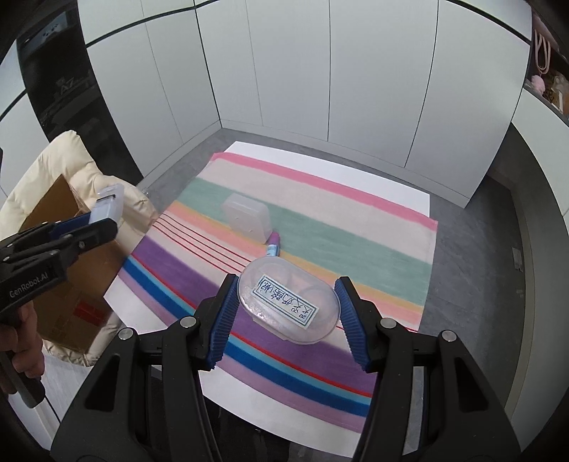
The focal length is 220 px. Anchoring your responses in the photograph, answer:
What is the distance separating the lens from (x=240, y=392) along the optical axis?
239 millimetres

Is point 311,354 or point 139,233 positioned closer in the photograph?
point 311,354

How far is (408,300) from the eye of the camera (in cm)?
30.2

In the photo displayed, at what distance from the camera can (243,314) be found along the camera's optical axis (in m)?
0.313

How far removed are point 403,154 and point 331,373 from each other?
108.8cm

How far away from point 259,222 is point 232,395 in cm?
27.0

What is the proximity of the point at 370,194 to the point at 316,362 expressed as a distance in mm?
344

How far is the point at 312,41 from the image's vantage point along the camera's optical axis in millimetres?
770

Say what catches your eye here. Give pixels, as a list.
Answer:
- clear labelled oval box [288, 302]

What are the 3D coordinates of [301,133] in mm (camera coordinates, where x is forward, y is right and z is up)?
(1268, 93, 560)

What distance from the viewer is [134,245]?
46.1 cm

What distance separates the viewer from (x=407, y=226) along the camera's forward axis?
0.387 metres

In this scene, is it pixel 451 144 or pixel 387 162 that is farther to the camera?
pixel 387 162

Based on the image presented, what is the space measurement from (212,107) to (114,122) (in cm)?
77.0

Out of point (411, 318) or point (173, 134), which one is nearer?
point (411, 318)

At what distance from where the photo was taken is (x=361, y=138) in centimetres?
107.2

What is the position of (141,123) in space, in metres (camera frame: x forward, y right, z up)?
(0.995, -0.857, 0.596)

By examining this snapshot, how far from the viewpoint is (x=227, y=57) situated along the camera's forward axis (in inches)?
41.35
